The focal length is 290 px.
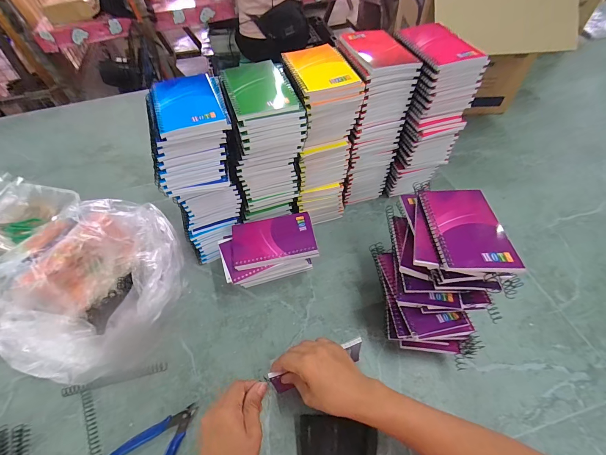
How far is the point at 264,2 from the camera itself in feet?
4.809

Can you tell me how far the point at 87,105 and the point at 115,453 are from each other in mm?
1201

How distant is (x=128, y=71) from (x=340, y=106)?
4.959 feet

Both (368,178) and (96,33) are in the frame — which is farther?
(96,33)

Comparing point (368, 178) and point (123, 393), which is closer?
point (123, 393)

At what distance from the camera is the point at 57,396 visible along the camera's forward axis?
44.1cm

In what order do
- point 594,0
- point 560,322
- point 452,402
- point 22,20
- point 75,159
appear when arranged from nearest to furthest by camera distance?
1. point 452,402
2. point 560,322
3. point 75,159
4. point 594,0
5. point 22,20

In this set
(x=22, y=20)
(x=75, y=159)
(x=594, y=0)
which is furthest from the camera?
(x=22, y=20)

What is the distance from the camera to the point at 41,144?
880 mm

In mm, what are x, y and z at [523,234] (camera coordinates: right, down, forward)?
(419, 12, 552)

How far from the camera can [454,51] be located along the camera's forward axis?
0.443 m

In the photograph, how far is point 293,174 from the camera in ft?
1.565

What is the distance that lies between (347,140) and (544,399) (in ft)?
1.549

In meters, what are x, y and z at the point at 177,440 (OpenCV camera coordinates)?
(-0.172, 0.293, 0.400)

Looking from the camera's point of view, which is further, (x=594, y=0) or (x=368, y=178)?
(x=594, y=0)

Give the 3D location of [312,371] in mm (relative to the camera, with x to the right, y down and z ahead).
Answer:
(11, 161, 325)

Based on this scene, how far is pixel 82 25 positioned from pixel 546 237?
2.180 metres

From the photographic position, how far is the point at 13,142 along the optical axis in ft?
2.857

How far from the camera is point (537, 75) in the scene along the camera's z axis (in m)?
0.861

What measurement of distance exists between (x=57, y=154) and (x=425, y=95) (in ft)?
3.075

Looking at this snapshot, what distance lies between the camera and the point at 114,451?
0.398 metres

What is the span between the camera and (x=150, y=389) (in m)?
0.441

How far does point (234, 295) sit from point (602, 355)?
1.919 ft
